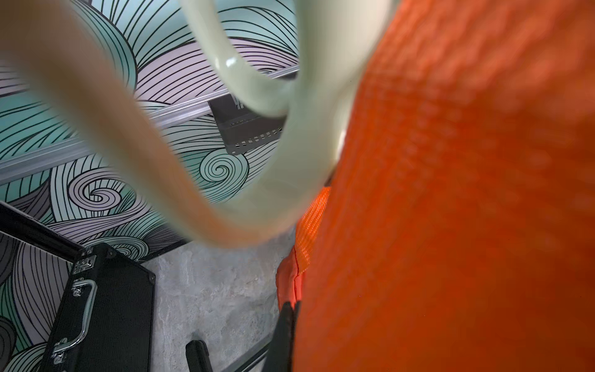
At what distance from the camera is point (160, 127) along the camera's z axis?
0.459 meters

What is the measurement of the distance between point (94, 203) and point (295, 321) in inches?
27.03

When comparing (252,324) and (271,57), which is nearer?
(271,57)

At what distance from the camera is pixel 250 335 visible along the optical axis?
20.49 inches

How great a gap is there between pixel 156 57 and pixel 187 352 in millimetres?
610

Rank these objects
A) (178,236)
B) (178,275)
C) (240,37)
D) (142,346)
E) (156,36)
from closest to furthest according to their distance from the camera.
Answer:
(156,36)
(240,37)
(142,346)
(178,275)
(178,236)

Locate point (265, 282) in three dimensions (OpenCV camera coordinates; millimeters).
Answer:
(-79, 247, 594)

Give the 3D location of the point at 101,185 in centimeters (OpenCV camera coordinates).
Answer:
(-47.5, -1.0, 51.5)

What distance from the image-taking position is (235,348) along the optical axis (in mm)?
507

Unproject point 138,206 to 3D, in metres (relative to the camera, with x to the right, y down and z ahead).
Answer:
(-0.442, 0.045, 0.593)

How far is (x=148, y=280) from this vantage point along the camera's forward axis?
592 mm

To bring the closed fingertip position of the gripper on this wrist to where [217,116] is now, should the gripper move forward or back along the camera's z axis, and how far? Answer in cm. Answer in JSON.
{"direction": "forward", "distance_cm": 37.9}

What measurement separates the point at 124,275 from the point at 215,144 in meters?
0.372

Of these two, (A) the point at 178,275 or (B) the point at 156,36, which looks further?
(A) the point at 178,275

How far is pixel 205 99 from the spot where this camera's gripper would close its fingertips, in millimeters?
487

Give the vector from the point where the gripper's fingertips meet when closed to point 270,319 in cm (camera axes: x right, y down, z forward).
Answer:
(-5.9, 26.2, 44.1)

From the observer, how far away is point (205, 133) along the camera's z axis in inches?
21.46

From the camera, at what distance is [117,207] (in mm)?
568

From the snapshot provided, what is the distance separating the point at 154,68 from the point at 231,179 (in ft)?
1.094

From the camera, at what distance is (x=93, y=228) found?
1.884 ft

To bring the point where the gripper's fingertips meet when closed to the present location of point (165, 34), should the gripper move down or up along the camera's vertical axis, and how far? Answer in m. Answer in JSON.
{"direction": "up", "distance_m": 0.325}

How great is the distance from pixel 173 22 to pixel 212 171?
1.113 feet

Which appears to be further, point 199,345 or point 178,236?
point 178,236

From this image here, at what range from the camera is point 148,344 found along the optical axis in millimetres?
516

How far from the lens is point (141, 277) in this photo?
0.565m

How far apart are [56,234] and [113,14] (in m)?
0.522

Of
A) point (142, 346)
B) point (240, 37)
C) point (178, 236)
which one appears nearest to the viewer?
point (240, 37)
